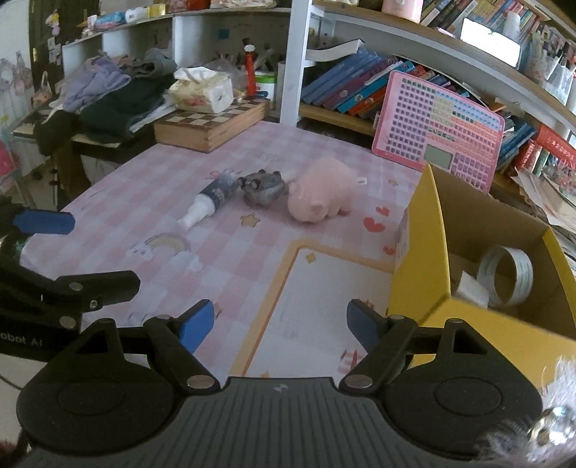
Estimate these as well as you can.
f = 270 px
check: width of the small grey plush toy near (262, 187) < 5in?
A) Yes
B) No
A

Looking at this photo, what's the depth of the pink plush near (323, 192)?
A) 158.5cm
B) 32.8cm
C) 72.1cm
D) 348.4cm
B

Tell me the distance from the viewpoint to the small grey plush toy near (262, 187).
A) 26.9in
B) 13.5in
B

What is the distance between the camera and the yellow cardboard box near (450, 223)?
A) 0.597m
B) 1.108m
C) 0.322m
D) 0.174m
C

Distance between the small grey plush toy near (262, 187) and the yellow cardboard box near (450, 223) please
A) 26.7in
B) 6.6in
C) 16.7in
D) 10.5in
D

